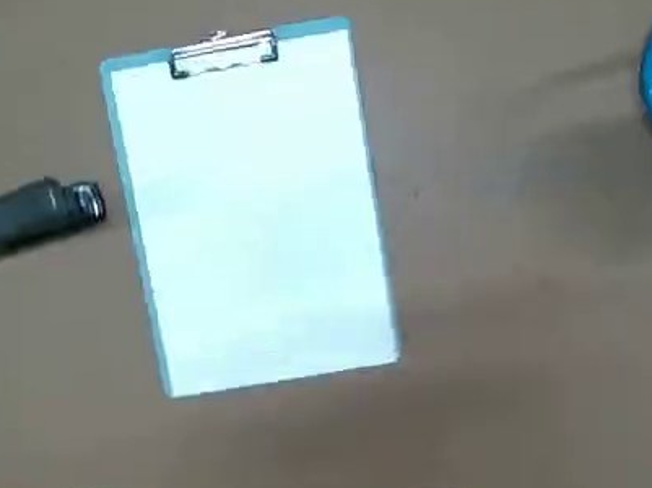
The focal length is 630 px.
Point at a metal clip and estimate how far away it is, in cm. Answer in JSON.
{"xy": [223, 51], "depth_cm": 54.5}
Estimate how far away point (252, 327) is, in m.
0.578
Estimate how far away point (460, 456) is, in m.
0.589
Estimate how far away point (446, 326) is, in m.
0.574
